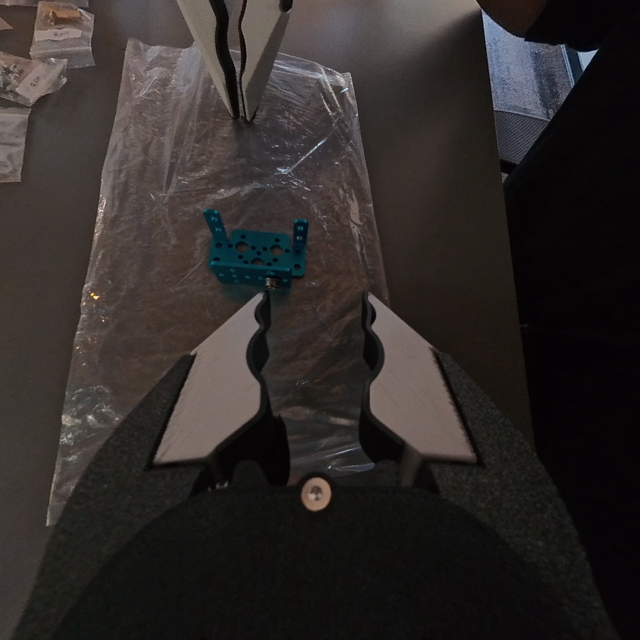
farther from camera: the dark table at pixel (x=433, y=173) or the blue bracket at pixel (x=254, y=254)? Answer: That's the dark table.
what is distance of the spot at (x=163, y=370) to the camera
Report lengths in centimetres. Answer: The spot at (x=163, y=370) sits about 14.3 centimetres away.
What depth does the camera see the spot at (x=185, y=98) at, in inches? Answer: I'd estimate 7.7 inches.
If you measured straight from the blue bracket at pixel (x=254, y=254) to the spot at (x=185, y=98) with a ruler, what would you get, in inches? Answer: That's roughly 5.4 inches.
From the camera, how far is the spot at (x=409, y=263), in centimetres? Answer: It's 18.3 centimetres away.
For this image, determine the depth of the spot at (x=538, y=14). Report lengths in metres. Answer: The spot at (x=538, y=14) sits about 0.248 metres away.
